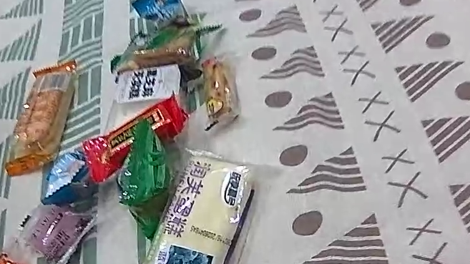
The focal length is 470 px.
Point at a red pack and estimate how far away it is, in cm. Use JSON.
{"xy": [107, 151], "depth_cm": 28.7}
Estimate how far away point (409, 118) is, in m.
0.255
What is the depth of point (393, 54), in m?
0.283
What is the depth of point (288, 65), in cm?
31.5
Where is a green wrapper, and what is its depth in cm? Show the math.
Pixel: (146, 176)
Edges: (120, 171), (169, 187)
Size in the image = sqrt((169 - 120)^2 + (187 - 171)^2) = 52 px
Real size ≈ 3.0 cm
Depth = focal length * real size / size in the image = 470 * 3.0 / 52 = 27.1 cm
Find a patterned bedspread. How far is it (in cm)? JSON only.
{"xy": [434, 10], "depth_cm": 28.2}
